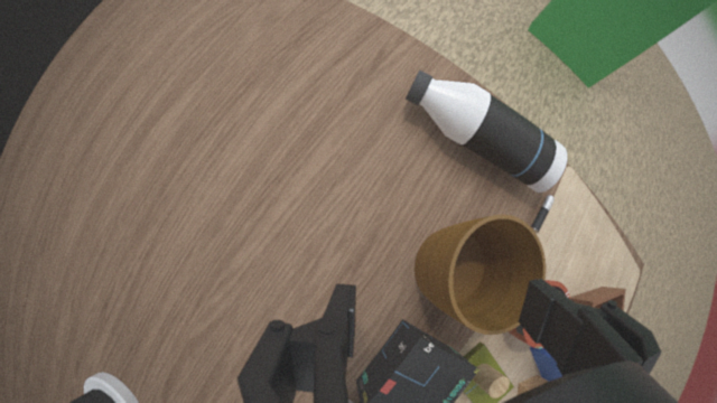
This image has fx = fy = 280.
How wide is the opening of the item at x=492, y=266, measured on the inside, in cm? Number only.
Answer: 7.2
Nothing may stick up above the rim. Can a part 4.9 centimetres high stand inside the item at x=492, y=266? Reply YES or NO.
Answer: YES.
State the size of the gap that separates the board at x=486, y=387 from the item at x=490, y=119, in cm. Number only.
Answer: 15.3
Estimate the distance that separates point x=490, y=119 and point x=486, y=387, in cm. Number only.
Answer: 22.5
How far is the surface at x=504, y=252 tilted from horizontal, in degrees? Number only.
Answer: 87
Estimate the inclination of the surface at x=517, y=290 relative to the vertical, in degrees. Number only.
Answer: 1
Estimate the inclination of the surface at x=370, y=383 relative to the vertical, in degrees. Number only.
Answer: 0
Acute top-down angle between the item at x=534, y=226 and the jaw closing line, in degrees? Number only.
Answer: 52
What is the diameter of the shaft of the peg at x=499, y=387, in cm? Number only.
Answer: 2.1
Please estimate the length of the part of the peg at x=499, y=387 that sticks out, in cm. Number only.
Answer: 3.3
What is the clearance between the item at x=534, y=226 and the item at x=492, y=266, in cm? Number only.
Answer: 6.1
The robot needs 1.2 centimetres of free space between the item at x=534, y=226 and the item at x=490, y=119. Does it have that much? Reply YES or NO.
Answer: YES.
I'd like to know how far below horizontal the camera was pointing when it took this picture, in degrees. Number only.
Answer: 80
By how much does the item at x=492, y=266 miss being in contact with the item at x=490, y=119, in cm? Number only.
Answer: 6.0
